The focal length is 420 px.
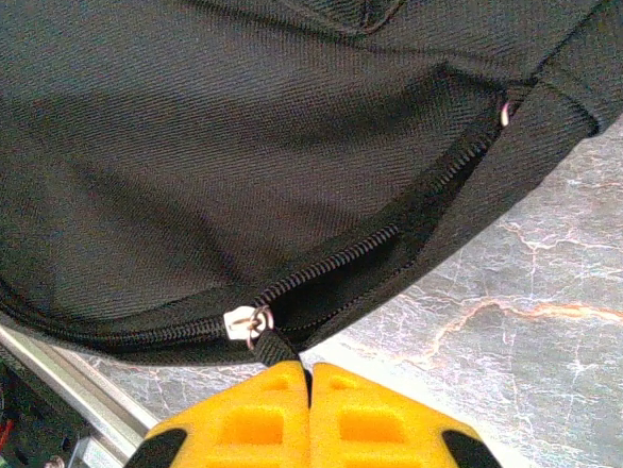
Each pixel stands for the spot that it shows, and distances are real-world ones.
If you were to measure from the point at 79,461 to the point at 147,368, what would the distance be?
0.102 m

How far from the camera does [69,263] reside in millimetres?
170

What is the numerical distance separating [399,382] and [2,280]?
0.624 feet

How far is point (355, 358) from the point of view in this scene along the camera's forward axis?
0.728ft

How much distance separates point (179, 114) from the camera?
15.1 centimetres

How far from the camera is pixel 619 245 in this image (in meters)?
0.175

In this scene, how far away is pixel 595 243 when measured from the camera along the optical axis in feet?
0.585

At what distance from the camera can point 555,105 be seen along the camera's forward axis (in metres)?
0.124

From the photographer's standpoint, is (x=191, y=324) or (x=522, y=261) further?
(x=522, y=261)

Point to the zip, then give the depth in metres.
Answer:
(341, 258), 0.134 metres

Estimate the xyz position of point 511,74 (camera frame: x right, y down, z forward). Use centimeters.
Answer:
(6.6, -5.2, 13.4)

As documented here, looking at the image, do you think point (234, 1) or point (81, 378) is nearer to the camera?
point (234, 1)

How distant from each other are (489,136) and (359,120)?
4.4 centimetres

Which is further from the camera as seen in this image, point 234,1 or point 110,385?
point 110,385

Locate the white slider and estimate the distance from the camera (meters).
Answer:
[239,321], 0.121 meters

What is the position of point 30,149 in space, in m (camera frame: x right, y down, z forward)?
(-0.123, -0.037, 0.181)

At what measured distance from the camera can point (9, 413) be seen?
317mm

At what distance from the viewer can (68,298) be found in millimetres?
168

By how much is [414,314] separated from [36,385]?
28.9cm
